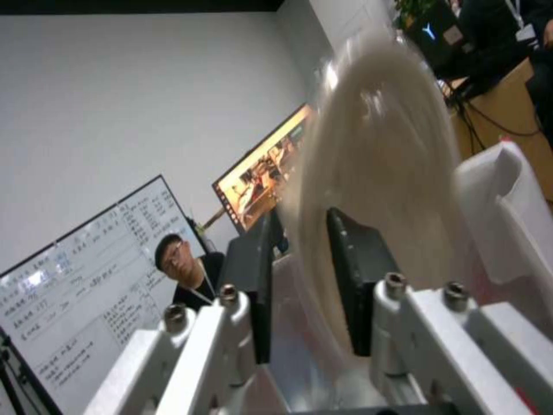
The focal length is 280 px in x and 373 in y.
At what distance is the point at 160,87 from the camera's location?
325.8 centimetres

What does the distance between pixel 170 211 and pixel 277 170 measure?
175.9 centimetres

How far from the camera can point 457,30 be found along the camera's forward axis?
1.07 metres

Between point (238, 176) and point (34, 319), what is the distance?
1.60m

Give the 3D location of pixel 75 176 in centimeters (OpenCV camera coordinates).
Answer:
(-168.1, -21.2, 233.9)

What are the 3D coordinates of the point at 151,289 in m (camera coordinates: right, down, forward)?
(-1.052, 0.502, 2.363)

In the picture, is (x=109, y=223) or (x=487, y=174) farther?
(x=109, y=223)

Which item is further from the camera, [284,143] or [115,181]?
[115,181]

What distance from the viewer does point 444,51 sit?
3.858 ft

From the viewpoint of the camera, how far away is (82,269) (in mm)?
2061

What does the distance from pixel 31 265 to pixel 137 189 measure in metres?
0.91

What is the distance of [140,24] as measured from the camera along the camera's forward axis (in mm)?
3368

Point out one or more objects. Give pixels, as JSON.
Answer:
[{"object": "round beige lidded container", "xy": [374, 173]}]

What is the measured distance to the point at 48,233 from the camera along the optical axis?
207.8 cm

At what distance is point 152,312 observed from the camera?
90.69 inches

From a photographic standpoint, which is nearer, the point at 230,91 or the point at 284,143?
the point at 284,143

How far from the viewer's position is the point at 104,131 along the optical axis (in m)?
2.64

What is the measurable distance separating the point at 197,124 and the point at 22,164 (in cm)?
174.0
